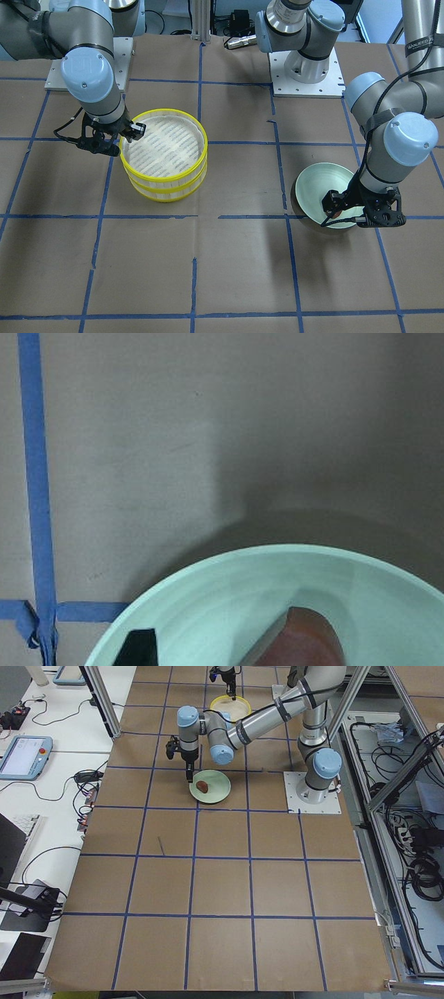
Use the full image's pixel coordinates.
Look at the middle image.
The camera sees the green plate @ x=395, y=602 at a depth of 225 mm.
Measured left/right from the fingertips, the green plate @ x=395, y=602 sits 44 mm to the right.
